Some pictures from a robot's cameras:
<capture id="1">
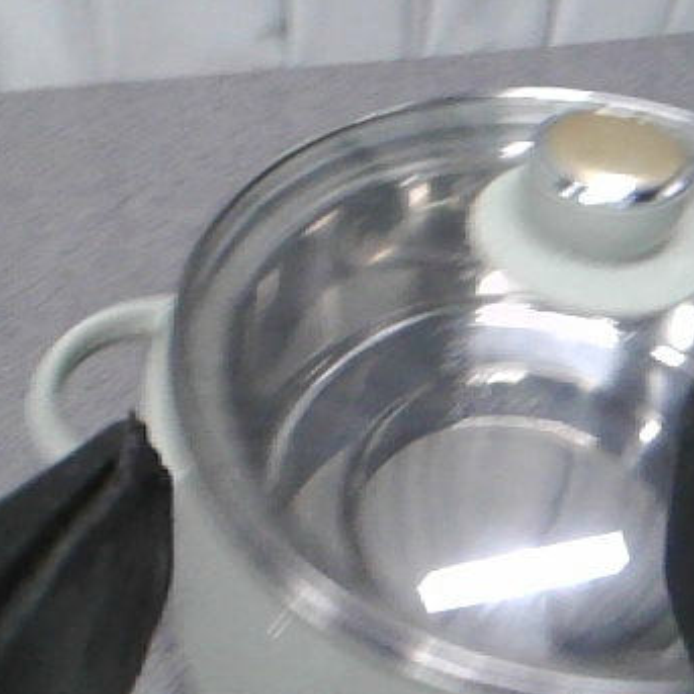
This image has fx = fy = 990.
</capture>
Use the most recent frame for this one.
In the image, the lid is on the right.
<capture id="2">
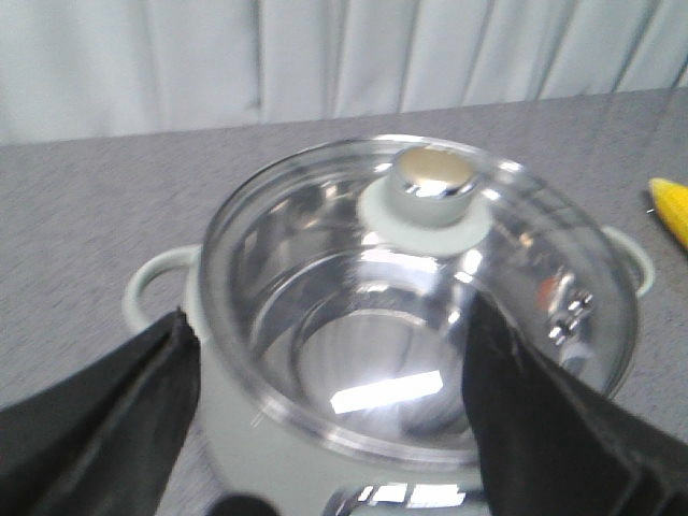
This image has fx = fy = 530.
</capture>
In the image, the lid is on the right.
